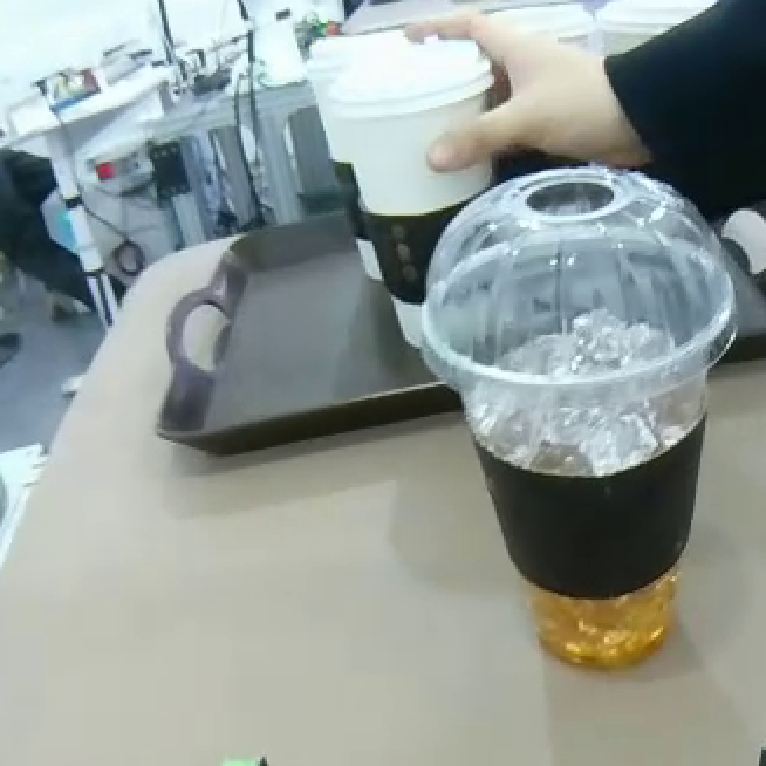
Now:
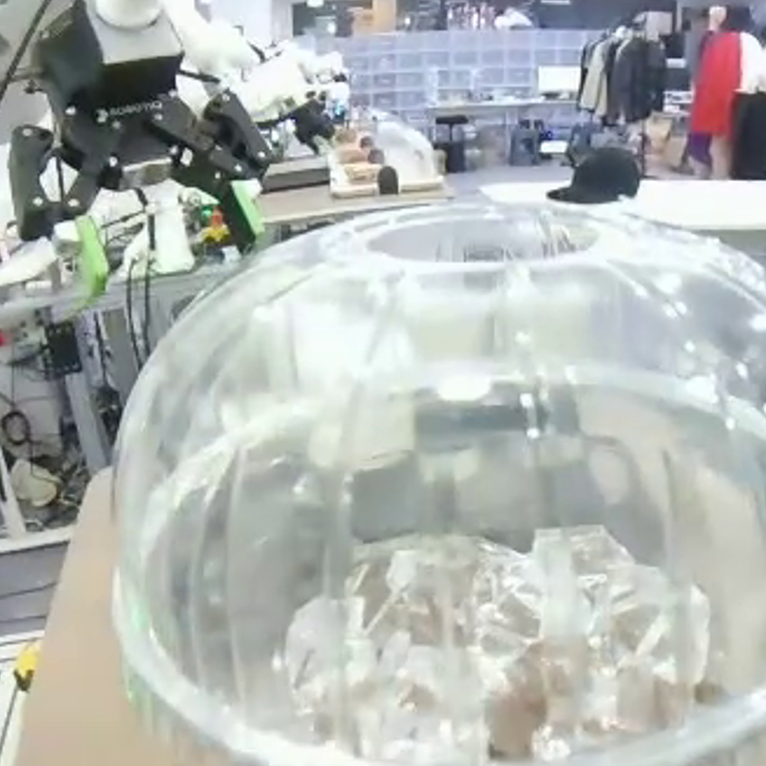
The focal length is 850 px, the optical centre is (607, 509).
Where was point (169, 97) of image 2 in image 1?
out of view
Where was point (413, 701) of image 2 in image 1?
moved
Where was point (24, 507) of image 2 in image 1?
hidden
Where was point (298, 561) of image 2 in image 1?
moved
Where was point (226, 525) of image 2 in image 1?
moved
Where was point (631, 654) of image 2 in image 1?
moved
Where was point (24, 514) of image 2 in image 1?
hidden
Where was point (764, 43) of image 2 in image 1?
out of view
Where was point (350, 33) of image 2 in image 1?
out of view
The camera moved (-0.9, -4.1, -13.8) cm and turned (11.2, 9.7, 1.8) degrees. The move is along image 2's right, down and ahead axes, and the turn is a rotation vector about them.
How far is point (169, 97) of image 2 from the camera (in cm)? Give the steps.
Same point in image 1: out of view, so can't triangulate
Depth: about 38.6 cm
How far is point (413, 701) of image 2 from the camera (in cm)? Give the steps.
Same point in image 1: it moved, so can't triangulate
Depth: about 7.9 cm
